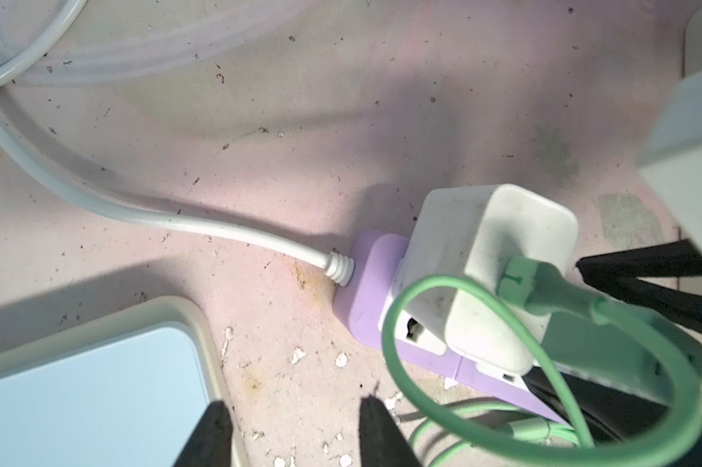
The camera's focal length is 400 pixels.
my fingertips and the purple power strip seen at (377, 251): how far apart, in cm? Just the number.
10
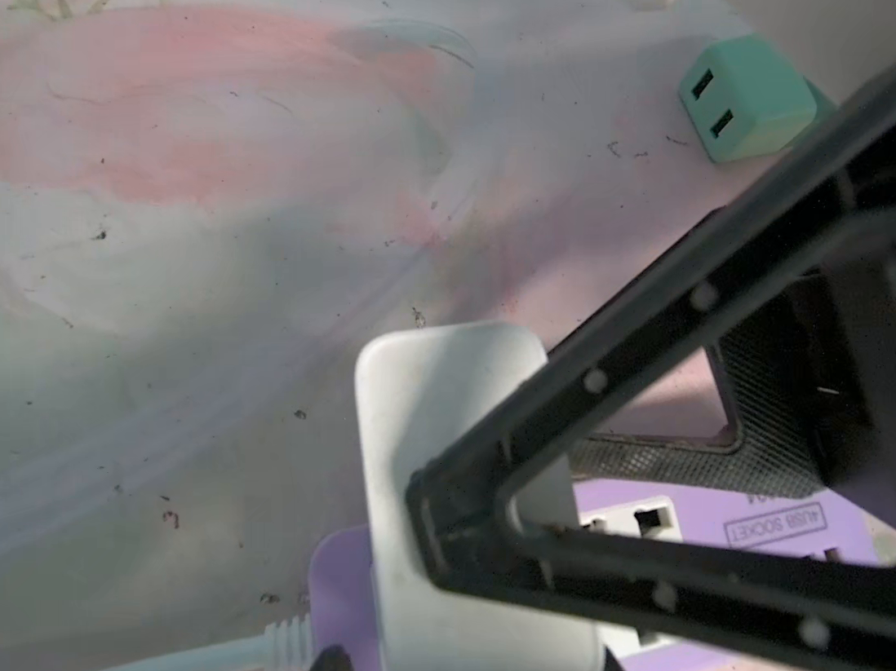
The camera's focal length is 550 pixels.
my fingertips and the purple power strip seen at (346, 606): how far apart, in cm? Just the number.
4
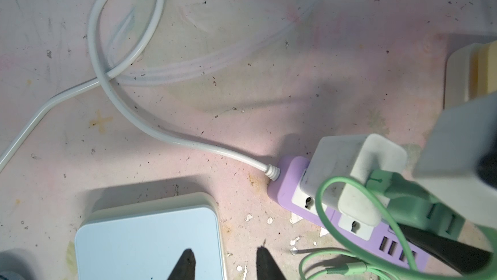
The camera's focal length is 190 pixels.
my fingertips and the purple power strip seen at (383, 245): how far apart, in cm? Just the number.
19
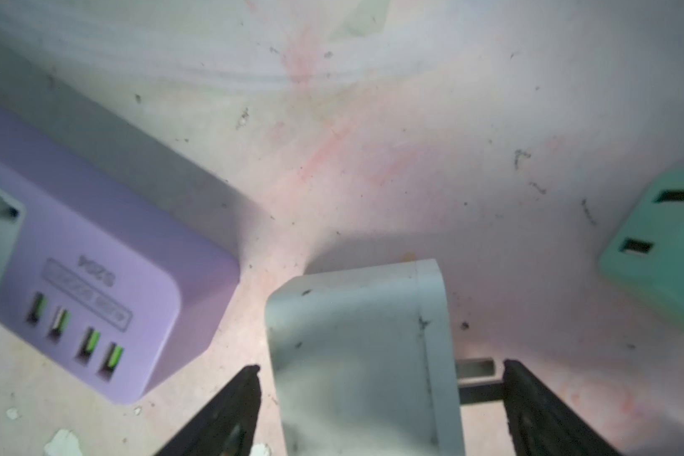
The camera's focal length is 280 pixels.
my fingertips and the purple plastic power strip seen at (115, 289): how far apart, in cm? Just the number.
9
